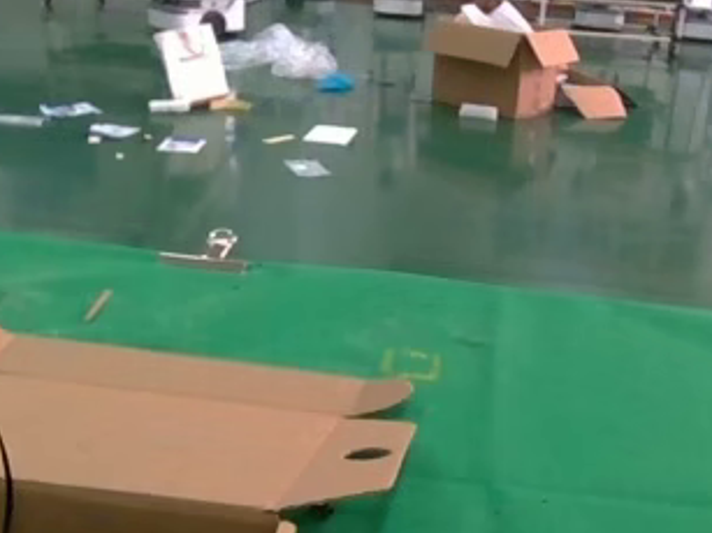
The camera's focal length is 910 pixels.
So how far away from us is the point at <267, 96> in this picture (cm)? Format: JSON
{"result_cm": 427.3}
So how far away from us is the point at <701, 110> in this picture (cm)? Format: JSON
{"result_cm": 455.2}
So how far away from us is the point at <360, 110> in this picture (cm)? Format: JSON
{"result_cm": 418.0}
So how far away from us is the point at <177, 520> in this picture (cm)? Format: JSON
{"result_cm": 39.7}
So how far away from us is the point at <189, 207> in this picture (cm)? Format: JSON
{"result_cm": 302.5}
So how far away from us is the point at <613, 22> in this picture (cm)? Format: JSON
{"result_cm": 597.0}
